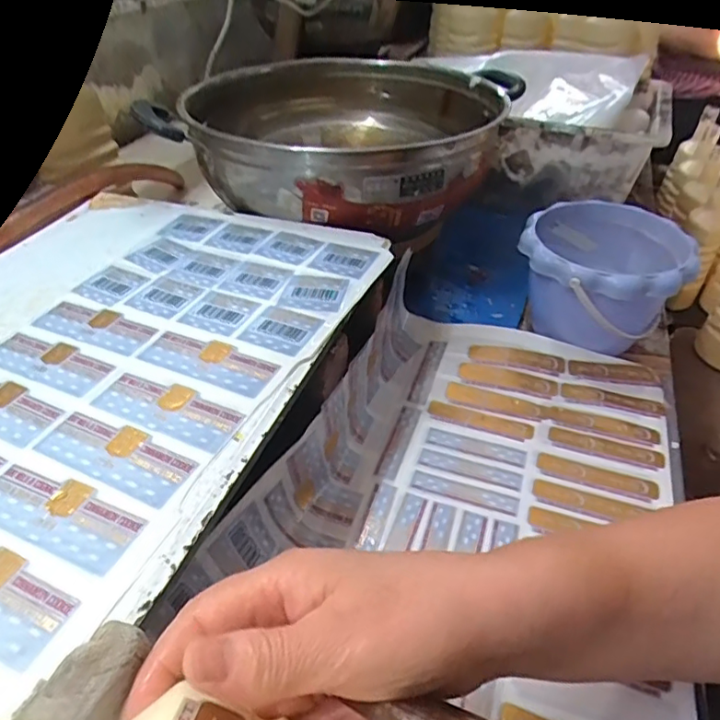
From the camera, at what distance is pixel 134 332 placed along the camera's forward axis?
1.280 feet

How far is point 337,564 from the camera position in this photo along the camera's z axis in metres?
0.221

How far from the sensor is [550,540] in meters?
0.256

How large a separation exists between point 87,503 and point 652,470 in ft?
1.371

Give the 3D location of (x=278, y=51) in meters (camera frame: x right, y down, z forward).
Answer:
(-0.146, -0.554, 1.006)

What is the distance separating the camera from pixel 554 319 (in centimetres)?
56.8

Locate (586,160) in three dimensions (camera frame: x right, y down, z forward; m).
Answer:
(0.291, -0.255, 0.717)

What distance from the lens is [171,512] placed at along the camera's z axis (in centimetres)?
28.3

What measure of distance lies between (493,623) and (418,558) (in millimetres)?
37

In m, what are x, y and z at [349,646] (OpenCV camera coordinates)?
(-0.004, 0.099, 0.194)

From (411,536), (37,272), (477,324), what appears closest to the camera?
(411,536)

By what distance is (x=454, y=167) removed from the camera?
1.604 ft

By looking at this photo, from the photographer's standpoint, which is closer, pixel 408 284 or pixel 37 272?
pixel 37 272

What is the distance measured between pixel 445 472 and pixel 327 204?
0.806 feet

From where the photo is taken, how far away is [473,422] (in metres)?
0.500

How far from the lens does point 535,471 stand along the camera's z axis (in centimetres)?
45.8

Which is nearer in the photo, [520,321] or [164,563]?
[164,563]

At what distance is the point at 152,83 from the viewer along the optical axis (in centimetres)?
101.9

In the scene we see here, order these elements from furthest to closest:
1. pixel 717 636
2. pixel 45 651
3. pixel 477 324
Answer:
1. pixel 477 324
2. pixel 717 636
3. pixel 45 651

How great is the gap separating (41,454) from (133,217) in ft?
0.931

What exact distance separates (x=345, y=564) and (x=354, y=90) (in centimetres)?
60.0

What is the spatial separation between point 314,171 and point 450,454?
26.1 cm
